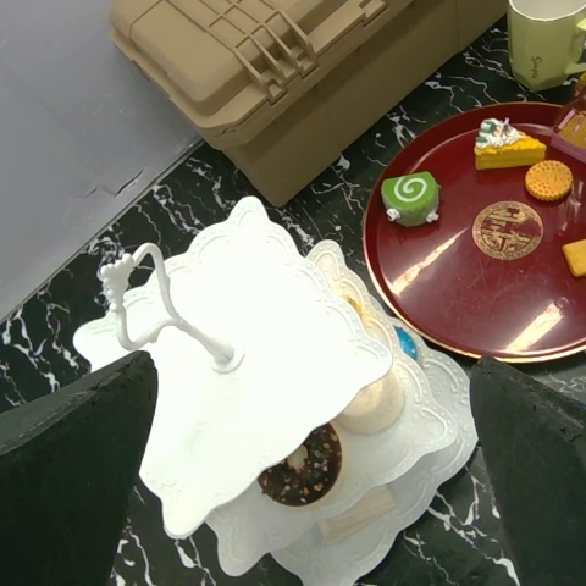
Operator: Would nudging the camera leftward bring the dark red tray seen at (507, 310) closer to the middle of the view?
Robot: No.
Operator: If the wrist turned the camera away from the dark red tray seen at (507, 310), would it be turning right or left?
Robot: Left.
